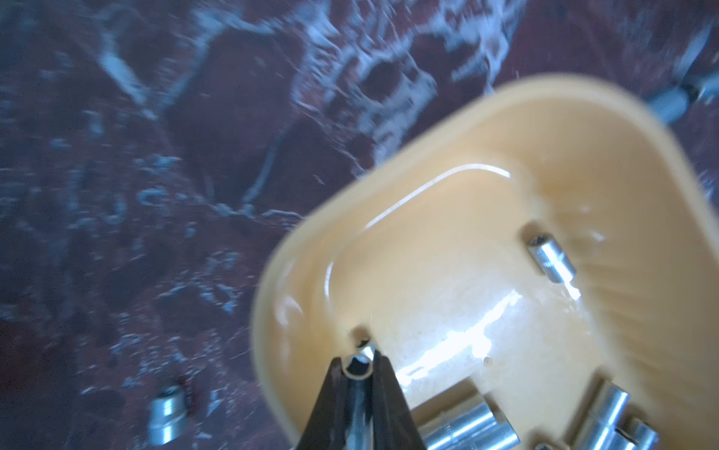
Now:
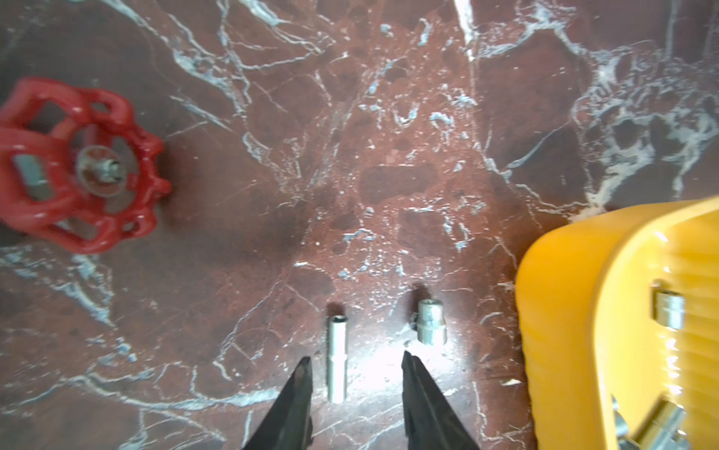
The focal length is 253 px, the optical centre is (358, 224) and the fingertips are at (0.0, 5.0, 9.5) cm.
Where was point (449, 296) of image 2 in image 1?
[238, 362]
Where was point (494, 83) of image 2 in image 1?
[189, 125]
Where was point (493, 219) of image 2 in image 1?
[253, 264]
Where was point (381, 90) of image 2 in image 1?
[82, 202]
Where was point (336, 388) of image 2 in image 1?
out of view
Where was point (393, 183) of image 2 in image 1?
[133, 280]
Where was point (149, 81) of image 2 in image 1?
out of view
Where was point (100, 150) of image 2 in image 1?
out of view
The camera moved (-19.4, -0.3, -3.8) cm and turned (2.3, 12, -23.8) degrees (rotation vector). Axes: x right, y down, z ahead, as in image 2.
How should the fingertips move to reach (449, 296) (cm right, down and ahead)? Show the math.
Same point in image 1: (238, 362)
Lens distortion: small
Corrected for the turn = (238, 362) rotated by (-2.3, -12, 23.8) degrees = (102, 315)
Shift in x = 102 - 449 = -347 px
Pixels from centre = 102 - 358 = -256 px
Depth = (focal length * move right - pixels from centre * move ahead) / shift = (253 * (-19.4) - (-256) * (-3.8)) / (-347) = (-4908.2 - 972.8) / (-347) = -5881 / (-347) = 16.9 cm
Right of the camera: about 6.1 cm
Down from the camera: about 4.5 cm
From the fingertips = (right, down, depth) - fingertips = (6.1, 4.5, 16.9) - (0.0, 5.0, 9.5) = (6.1, -0.5, 7.4) cm
Between the fingers? no
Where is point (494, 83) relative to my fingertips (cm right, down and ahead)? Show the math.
Same point in image 1: (189, 125)
Lens distortion: small
Corrected for the turn = (189, 125) rotated by (-2.3, -12, 23.8) degrees = (171, 42)
Shift in x = 171 - 494 = -323 px
Pixels from centre = 171 - 358 = -187 px
Depth = (focal length * move right - pixels from centre * move ahead) / shift = (253 * (-19.4) - (-187) * (-3.8)) / (-323) = (-4908.2 - 710.6) / (-323) = -5618.8 / (-323) = 17.4 cm
Right of the camera: about 9.4 cm
Down from the camera: about -9.1 cm
From the fingertips = (right, down, depth) - fingertips = (9.4, -9.1, 17.4) - (0.0, 5.0, 9.5) = (9.4, -14.1, 7.9) cm
Between the fingers? no
